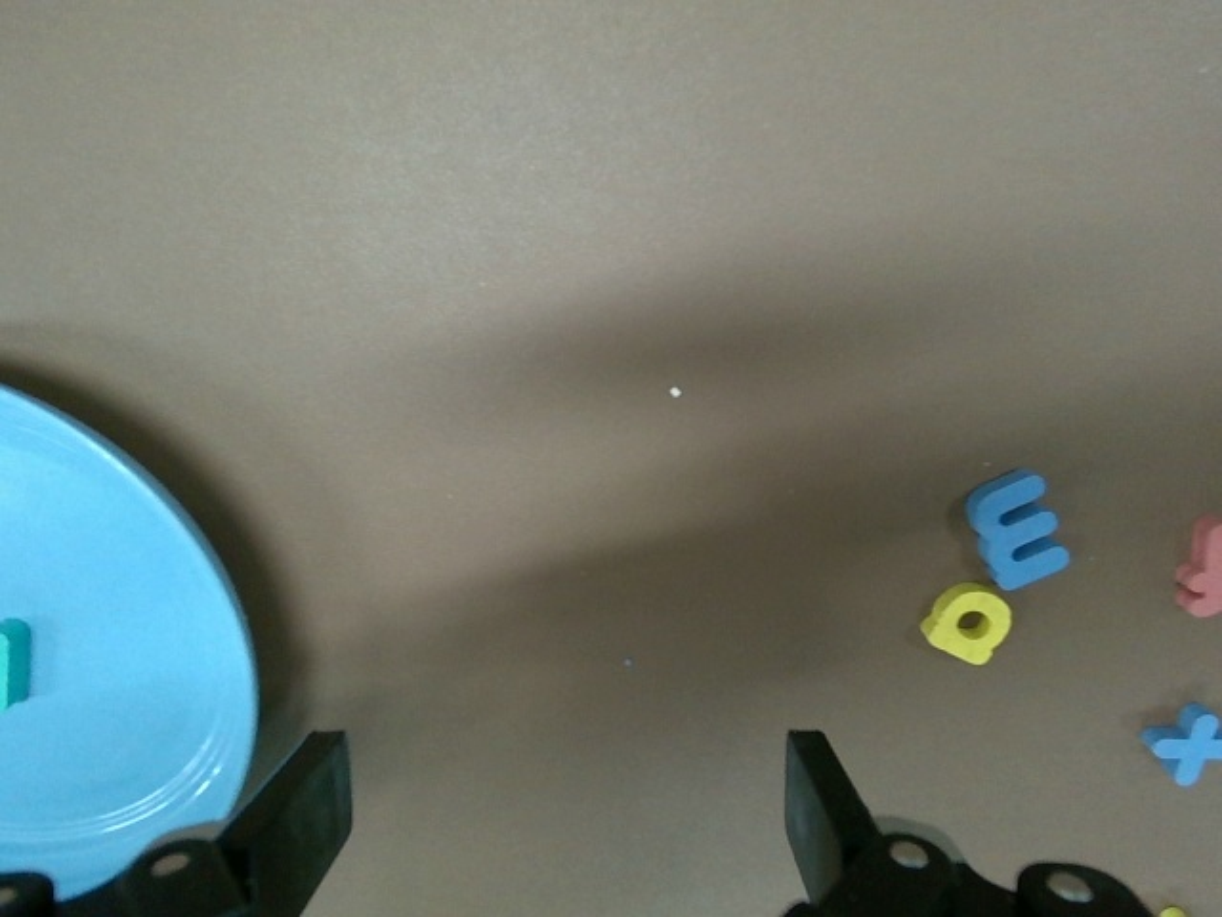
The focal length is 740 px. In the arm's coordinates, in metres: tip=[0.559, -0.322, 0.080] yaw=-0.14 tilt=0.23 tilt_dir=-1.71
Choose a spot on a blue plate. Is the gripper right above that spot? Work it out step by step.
Blue plate: at (128, 744)
Spot straight below the gripper: (585, 575)
Error right in the image: about -0.158 m
Error up in the image: about -0.056 m
Image right, in the arm's axes = (cos(yaw), sin(yaw)) = (cos(-0.14), sin(-0.14)) = (0.990, -0.140)
Image up, in the arm's axes = (-sin(yaw), cos(yaw)) = (0.140, 0.990)
Move = error right * image right + error up * image up = -0.158 * (0.990, -0.140) + (-0.056) * (0.140, 0.990) = (-0.164, -0.033) m
Target = tip + move = (0.559, -0.322) + (-0.164, -0.033) = (0.395, -0.355) m
Distance to move = sqrt((-0.164)^2 + (-0.033)^2) = 0.167 m
Lined up (within 0.02 m)? 0.167 >= 0.02, so no
